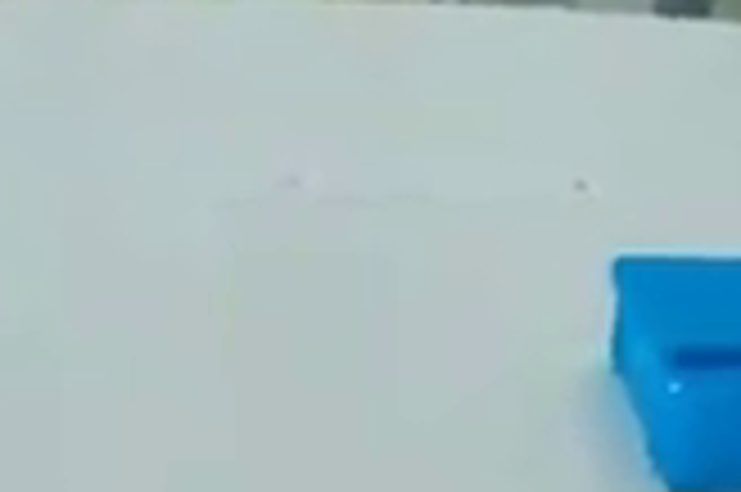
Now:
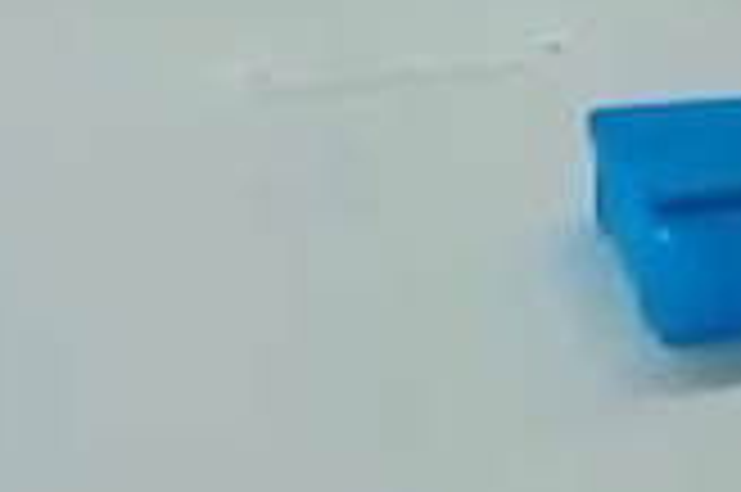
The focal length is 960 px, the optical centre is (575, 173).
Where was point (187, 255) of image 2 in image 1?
[206, 346]
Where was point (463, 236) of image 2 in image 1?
[478, 364]
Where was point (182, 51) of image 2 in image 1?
[215, 141]
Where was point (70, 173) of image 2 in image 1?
[95, 247]
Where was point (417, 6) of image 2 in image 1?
[449, 127]
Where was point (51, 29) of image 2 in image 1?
[87, 96]
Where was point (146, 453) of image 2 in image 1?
out of view
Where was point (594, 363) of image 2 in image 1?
out of view
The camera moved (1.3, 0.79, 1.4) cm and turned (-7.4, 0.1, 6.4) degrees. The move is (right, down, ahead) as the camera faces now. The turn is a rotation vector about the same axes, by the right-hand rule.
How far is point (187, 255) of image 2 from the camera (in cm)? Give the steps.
In image 1: (206, 346)
Lens distortion: too large to triangulate
Depth by eye ≈ 42.9 cm
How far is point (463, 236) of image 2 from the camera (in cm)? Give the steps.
In image 1: (478, 364)
Lens distortion: small
Without the rotation = (478, 364) rotated by (7.4, -0.1, -6.4) degrees = (493, 247)
Disparity in x = 493 − 463 = 30 px
Pixels from centre = 493 − 575 = -82 px
Depth = (focal length × move right − pixels from centre × move ahead) ÷ disparity = (960 × 1.3 − (-82) × 1.4) ÷ 30 = (1248 − (-114.8)) ÷ 30 = 1362.8 ÷ 30 = 45.4 cm
